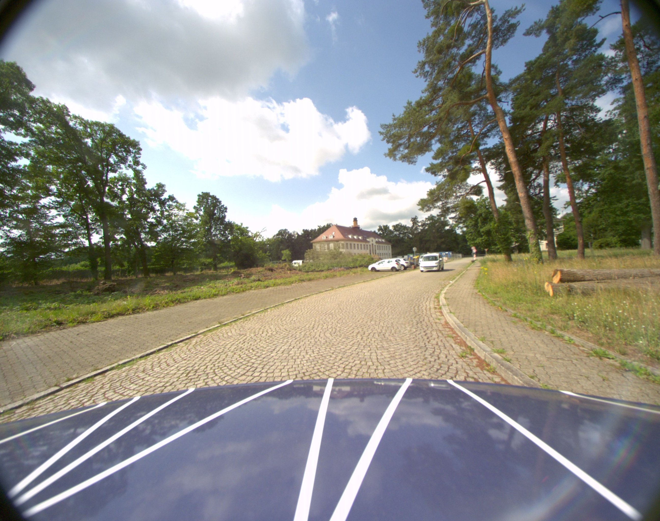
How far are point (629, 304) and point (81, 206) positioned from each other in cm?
5914

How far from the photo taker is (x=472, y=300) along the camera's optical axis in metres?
8.15

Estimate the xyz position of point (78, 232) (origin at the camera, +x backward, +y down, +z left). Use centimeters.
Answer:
(-3317, -441, 3616)

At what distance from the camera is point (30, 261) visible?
26.8m

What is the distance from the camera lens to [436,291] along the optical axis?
11045 millimetres

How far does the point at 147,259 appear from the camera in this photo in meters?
42.3

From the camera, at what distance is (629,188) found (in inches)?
1535

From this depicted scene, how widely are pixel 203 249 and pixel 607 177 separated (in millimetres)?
83175

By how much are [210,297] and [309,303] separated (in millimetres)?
6043

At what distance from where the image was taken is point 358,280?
1893 centimetres

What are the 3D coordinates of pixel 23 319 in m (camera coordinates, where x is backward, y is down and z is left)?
(-7.51, 1.83, 9.98)

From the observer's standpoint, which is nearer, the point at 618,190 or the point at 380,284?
the point at 380,284

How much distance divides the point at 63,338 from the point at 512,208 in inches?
1553

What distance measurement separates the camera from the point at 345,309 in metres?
8.01

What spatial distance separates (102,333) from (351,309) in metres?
7.44

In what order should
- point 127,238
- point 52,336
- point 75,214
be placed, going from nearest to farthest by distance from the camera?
point 52,336
point 75,214
point 127,238

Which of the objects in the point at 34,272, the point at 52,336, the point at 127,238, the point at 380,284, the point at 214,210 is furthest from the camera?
the point at 214,210

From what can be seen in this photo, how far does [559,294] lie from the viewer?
18.4 ft

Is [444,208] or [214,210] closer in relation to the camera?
[444,208]

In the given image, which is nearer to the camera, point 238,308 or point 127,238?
point 238,308

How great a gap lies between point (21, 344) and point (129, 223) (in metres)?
47.6

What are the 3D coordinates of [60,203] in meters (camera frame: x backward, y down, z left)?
(-28.99, -7.49, 33.85)

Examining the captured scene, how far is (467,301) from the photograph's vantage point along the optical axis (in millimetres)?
7914
